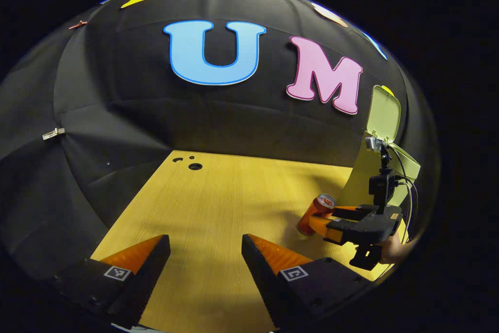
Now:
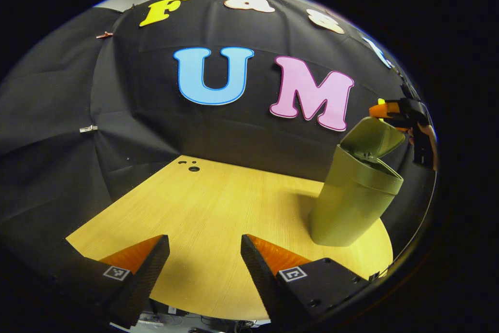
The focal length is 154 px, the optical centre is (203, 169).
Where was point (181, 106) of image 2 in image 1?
[173, 91]
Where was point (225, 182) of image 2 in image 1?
[242, 180]
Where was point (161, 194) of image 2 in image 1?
[170, 210]
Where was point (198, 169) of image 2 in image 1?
[200, 165]
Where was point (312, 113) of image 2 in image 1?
[328, 95]
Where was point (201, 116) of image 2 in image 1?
[201, 100]
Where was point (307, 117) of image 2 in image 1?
[324, 99]
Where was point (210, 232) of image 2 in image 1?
hidden
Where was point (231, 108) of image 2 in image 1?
[240, 90]
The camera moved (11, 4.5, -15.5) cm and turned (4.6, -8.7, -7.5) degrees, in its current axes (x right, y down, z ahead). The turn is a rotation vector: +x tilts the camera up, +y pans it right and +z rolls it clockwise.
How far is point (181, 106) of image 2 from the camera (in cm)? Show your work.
Same point in image 1: (173, 91)
Lens distortion: too large to triangulate
Depth ≈ 65.4 cm
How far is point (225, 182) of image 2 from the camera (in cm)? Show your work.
Same point in image 1: (242, 180)
Lens distortion: small
With the camera's turn undone = (242, 180) rotated by (-4.6, 8.7, 7.5) degrees = (266, 200)
Disparity in x = 266 - 225 = 41 px
Pixels from centre = 266 - 203 = 63 px
Depth = (focal length × move right - pixels from centre × move ahead) / disparity = (154 × 11 - 63 × (-15.5)) / 41 = (1694 - (-976.5)) / 41 = 2670.5 / 41 = 65.1 cm
